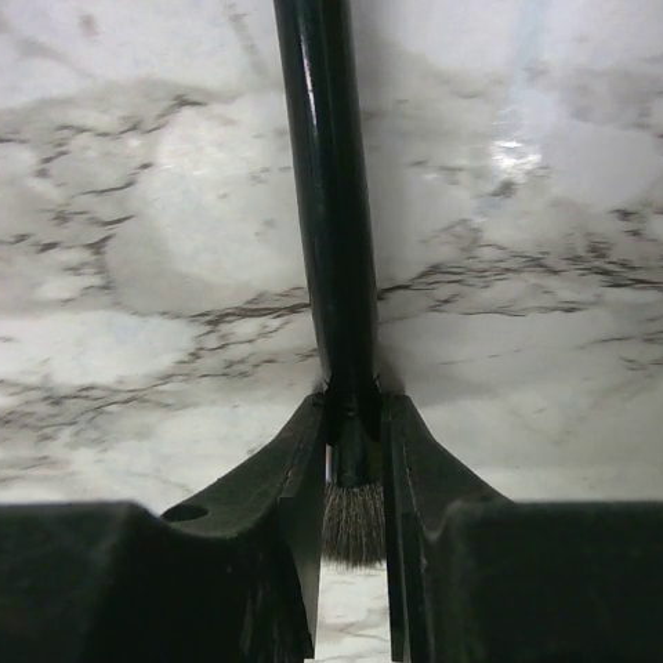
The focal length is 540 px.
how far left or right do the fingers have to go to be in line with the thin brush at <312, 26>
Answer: 6 mm left.
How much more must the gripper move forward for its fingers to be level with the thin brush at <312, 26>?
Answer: 11 mm.
